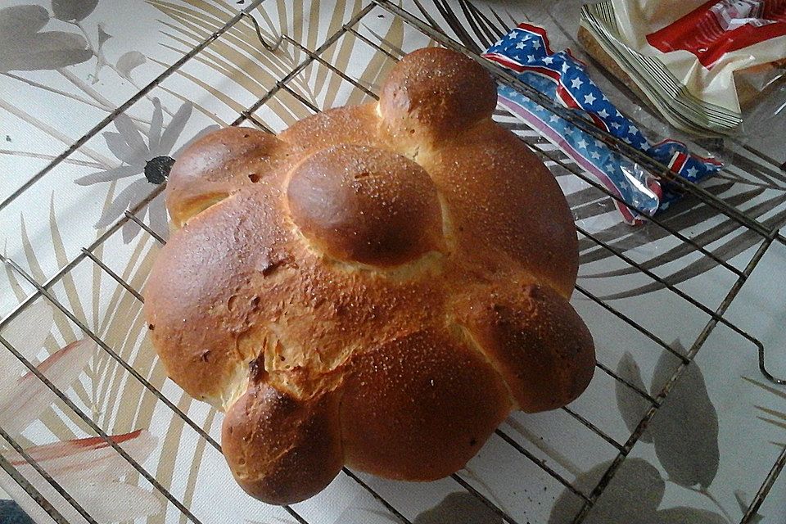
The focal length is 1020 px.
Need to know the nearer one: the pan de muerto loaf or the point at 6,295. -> The pan de muerto loaf.
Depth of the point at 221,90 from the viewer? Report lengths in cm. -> 74.2 centimeters.
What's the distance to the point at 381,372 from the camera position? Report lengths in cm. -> 51.0 centimeters.
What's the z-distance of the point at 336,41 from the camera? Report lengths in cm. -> 76.7 centimeters.
